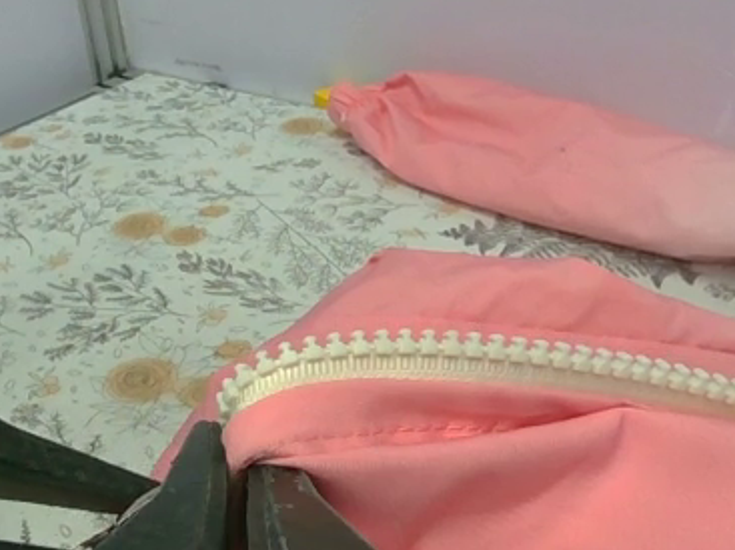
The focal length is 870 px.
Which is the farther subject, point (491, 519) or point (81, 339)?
point (81, 339)

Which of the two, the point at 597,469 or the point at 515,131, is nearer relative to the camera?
the point at 597,469

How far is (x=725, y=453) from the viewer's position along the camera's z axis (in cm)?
13.3

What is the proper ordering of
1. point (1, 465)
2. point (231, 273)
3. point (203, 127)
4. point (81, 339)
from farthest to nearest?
point (203, 127), point (231, 273), point (81, 339), point (1, 465)

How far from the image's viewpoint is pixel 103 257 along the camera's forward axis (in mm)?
573

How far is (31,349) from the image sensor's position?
48.4 centimetres

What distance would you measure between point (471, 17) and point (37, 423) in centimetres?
46.2

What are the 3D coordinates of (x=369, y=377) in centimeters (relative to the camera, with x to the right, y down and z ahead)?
(0.0, 1.4, 12.0)

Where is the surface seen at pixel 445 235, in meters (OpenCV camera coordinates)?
(0.049, -0.026, 0.586)

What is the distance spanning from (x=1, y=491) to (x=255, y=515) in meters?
0.102

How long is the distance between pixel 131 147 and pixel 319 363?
65.6cm

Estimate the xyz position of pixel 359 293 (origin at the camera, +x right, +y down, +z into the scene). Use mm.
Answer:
(-5, 8, 389)

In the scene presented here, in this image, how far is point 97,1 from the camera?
91.5cm

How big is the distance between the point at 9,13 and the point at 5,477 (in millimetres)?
798

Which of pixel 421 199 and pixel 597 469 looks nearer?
pixel 597 469

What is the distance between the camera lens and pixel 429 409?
0.408 ft

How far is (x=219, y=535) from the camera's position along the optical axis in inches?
3.72

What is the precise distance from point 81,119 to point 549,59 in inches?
16.40

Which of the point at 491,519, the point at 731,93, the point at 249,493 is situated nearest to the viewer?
the point at 249,493

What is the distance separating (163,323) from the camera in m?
0.506

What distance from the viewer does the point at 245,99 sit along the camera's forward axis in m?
0.814

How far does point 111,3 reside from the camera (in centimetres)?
92.0

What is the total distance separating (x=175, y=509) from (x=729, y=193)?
0.480 m
